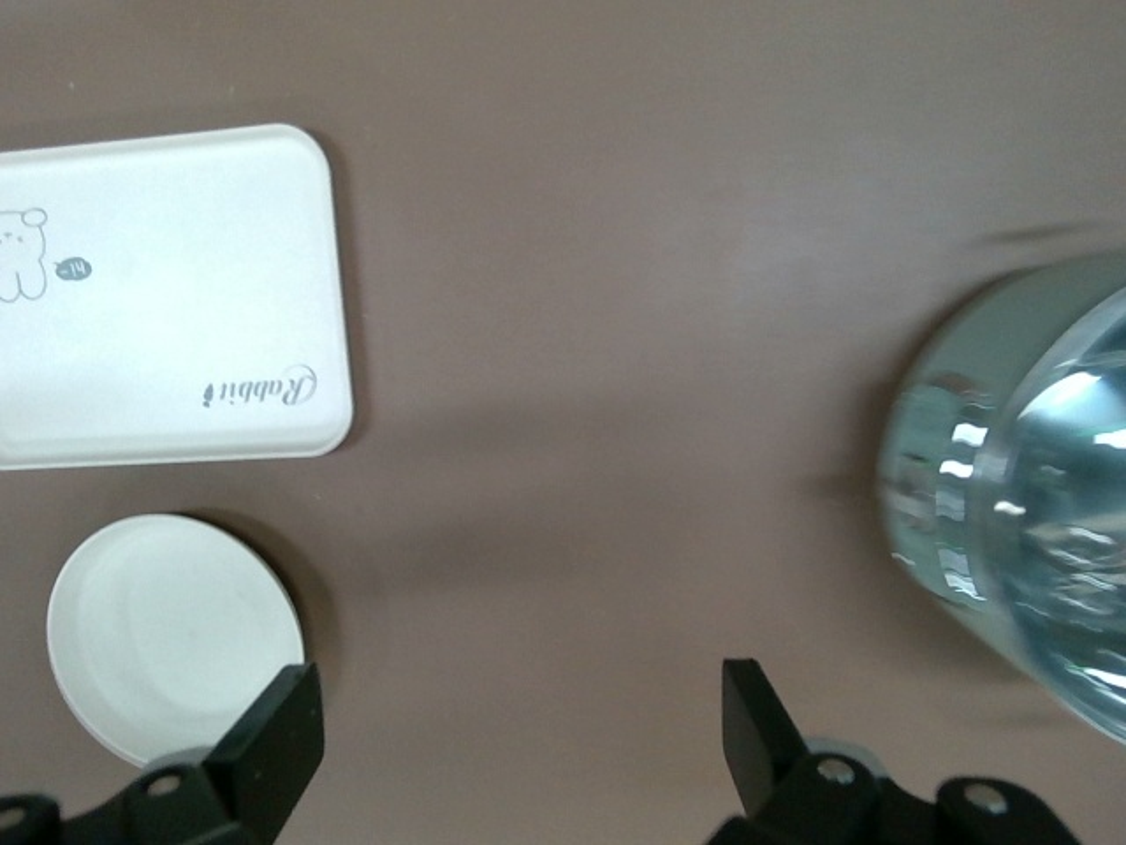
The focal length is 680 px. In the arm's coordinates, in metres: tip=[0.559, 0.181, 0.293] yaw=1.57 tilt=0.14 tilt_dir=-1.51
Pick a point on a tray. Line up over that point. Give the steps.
Tray: pixel (166, 301)
Where the gripper would land: (607, 460)
Offset right in the image ≈ -0.303 m
Offset up in the image ≈ 0.109 m
Image right, in the arm's axes = (cos(yaw), sin(yaw)) = (cos(1.57), sin(1.57)) = (0.001, 1.000)
Image up, in the arm's axes = (-sin(yaw), cos(yaw)) = (-1.000, 0.001)
Move = offset right · image right + offset up · image up = -0.303 · (0.001, 1.000) + 0.109 · (-1.000, 0.001) = (-0.109, -0.303) m
Target = tip + move = (0.559, 0.181) + (-0.109, -0.303) = (0.450, -0.122) m
Distance to move = √((-0.109)² + (-0.303)²) = 0.322 m
Lined up already (within 0.02 m)? 0.322 ≥ 0.02, so no
